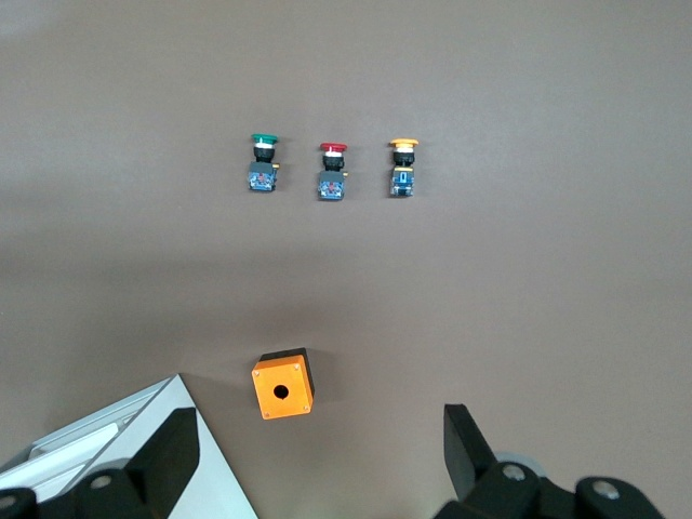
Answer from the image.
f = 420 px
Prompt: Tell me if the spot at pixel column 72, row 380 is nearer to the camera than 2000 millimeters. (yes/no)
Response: Yes.

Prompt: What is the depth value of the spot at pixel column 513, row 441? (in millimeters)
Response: 675 millimeters.

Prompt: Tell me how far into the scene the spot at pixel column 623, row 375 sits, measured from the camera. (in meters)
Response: 0.648 meters.

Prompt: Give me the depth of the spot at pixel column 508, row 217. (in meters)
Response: 0.613 meters.

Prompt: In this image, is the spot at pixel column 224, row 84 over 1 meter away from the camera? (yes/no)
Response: No.

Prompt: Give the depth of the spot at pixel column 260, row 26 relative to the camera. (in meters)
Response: 0.579 meters.

